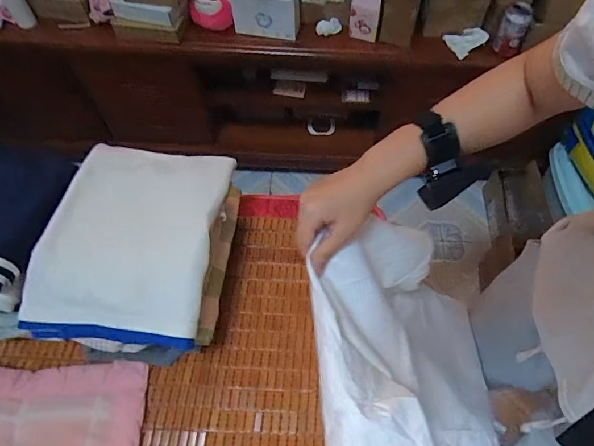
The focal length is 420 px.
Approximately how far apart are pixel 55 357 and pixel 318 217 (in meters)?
0.590

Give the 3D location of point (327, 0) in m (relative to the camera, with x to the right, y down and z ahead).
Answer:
(0.080, -0.556, 1.043)

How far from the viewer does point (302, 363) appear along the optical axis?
2.357 feet

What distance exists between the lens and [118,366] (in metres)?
0.722

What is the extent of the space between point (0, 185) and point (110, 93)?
2.197 feet

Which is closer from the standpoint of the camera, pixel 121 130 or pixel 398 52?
pixel 398 52

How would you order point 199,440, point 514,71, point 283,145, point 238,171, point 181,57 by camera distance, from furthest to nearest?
point 238,171
point 283,145
point 181,57
point 199,440
point 514,71

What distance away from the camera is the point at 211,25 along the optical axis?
1089 mm

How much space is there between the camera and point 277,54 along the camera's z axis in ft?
3.656

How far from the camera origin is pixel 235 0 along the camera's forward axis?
1.031 m

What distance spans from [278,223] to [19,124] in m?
1.074

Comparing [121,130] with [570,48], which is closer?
[570,48]

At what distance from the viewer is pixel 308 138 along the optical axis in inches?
56.67

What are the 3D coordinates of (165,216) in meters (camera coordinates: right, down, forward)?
(-0.207, -0.011, 0.690)

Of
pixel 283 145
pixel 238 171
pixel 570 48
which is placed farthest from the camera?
pixel 238 171

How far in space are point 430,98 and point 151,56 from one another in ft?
2.522

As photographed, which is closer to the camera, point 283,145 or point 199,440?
point 199,440

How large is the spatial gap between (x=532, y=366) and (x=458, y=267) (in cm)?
91.1

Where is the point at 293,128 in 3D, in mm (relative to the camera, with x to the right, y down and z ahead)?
(-8, -325, 1442)

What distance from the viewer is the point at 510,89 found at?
414mm

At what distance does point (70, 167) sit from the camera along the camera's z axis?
769 mm

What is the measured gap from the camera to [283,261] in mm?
823

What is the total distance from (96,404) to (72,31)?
946 mm
